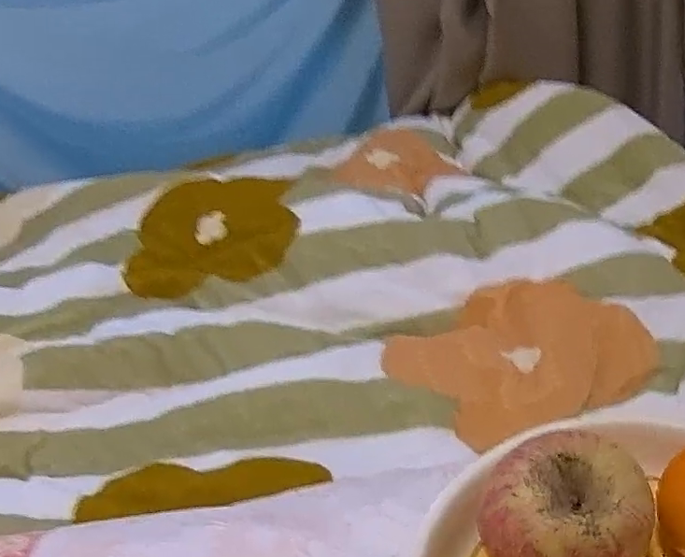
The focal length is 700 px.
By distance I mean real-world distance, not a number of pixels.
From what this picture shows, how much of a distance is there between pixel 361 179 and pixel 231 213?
0.720 feet

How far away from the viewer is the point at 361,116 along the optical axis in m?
1.499

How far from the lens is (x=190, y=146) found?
146.4 cm

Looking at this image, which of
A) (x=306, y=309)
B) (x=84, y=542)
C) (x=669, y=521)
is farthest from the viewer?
(x=306, y=309)

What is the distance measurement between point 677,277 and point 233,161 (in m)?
0.794

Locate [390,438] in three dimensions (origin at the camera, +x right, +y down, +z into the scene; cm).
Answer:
(4.3, 14.5, 62.3)

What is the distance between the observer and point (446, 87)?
124.0 centimetres

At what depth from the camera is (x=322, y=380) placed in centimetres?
69.5

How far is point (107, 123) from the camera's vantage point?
4.640 ft

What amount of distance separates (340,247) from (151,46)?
2.607 feet

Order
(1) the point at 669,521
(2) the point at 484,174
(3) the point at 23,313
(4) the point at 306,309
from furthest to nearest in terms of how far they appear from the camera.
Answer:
(2) the point at 484,174, (3) the point at 23,313, (4) the point at 306,309, (1) the point at 669,521

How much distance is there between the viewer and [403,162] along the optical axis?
1.113 m

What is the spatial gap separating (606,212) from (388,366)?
0.460 m

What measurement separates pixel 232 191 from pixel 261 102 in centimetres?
52.5

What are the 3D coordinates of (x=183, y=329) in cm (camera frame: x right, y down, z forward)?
(-18.6, 5.5, 80.5)

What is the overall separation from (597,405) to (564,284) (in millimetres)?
176

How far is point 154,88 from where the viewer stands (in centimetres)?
140.1

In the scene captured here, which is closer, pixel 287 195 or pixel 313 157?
pixel 287 195

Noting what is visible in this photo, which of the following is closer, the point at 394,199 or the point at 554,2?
the point at 394,199

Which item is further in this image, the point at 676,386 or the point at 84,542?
the point at 676,386

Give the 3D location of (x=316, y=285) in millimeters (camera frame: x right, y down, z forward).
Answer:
(-31, 8, 822)

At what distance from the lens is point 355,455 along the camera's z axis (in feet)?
2.003

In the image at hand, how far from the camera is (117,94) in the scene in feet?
4.572
